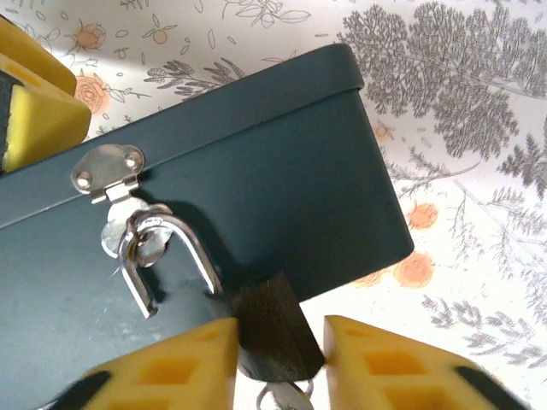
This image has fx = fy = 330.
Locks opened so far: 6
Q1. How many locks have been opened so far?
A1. 6 locks have been opened so far.

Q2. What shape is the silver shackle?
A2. U-shaped

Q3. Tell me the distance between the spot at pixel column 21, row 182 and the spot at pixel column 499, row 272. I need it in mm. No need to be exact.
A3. 283

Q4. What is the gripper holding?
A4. A padlock

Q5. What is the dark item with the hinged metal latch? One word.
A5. Box

